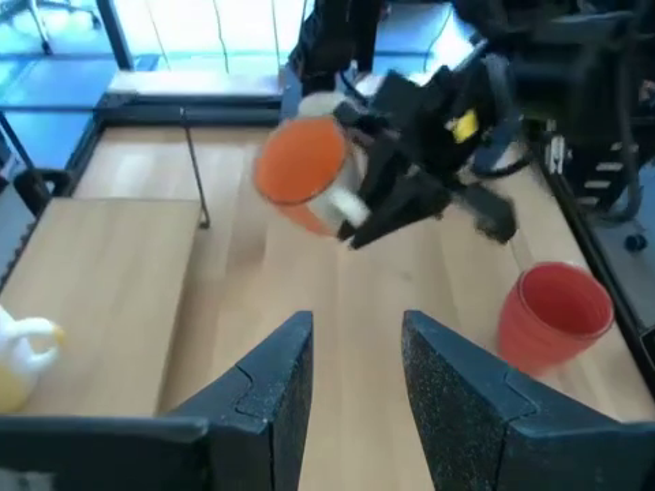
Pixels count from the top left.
distance camera to the point at (56, 168) - 61.9 cm
the point at (264, 348) depth (from camera) - 8.1 cm
the point at (56, 168) to the point at (213, 134) dist - 24.1 cm
the point at (184, 370) camera range - 46.7 cm
the point at (120, 55) camera depth - 223.8 cm
the point at (393, 397) z distance from camera - 46.0 cm
